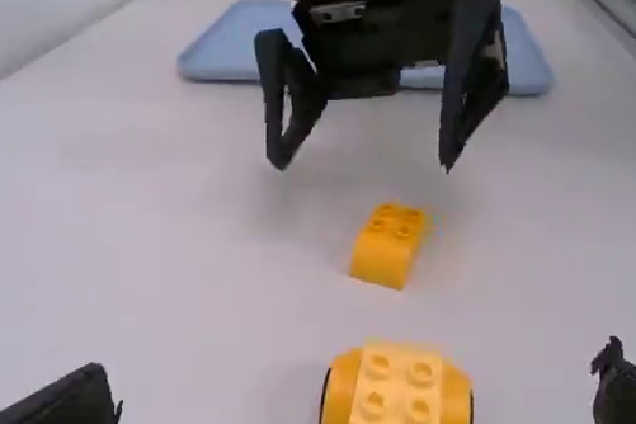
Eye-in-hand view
The gap from the gripper tips to the small yellow block at (387, 243) is around 18cm.
